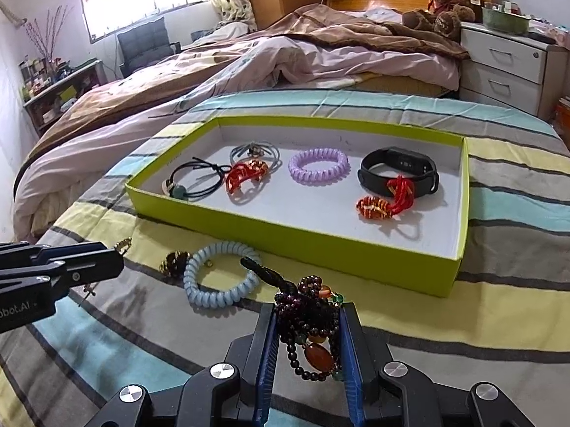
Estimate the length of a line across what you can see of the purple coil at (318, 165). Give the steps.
Actual span ≈ 5.4 cm
Edges: (288, 167), (349, 163)
Span in the image = √((349 − 288)² + (167 − 163)²) = 61 px
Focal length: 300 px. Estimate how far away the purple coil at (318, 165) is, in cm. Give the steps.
Distance from the camera = focal length × actual span / span in the image = 300 × 5.4 / 61 = 26.6 cm
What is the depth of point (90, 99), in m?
1.029
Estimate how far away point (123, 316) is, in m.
0.180
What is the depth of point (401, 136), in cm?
25.7
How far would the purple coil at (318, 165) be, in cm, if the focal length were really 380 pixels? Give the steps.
Distance from the camera = focal length × actual span / span in the image = 380 × 5.4 / 61 = 33.6 cm
